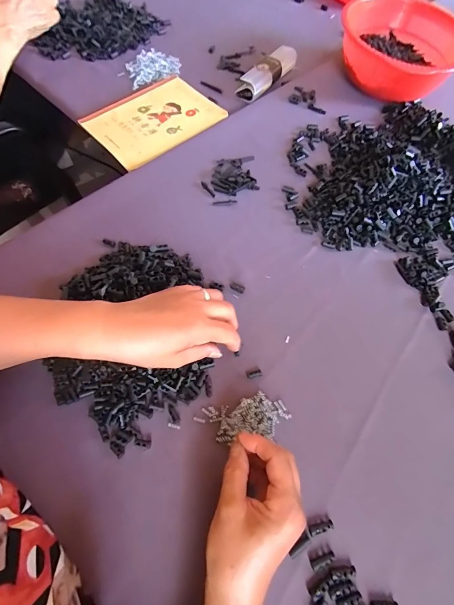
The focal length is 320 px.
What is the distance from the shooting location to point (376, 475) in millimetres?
345

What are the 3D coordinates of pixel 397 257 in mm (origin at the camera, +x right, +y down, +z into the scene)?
(253, -66, 468)

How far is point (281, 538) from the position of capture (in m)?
0.23

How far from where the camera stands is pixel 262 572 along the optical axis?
23.1 cm

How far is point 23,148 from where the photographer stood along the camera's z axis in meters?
0.67

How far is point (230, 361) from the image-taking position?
1.225 ft

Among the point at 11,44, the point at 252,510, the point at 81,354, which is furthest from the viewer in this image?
the point at 11,44

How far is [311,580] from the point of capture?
0.29 metres

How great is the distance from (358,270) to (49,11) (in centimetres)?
67.6

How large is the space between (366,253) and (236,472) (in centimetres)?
35.3

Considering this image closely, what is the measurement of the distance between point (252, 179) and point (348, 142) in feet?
0.65

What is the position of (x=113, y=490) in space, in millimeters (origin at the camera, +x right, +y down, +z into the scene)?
(-112, 185, 306)

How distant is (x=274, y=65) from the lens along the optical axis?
639 mm

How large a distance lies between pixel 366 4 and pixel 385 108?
0.21 meters

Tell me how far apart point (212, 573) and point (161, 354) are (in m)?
0.18

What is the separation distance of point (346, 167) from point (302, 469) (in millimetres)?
458

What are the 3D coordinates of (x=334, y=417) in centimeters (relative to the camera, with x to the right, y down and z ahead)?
(12.3, 13.1, 35.3)

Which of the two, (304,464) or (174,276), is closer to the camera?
(304,464)

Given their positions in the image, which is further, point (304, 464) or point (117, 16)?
point (117, 16)

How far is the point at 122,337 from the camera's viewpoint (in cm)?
28.2

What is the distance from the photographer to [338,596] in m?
0.28

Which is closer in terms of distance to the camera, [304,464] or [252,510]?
[252,510]

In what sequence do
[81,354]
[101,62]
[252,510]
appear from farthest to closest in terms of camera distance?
[101,62] > [81,354] > [252,510]
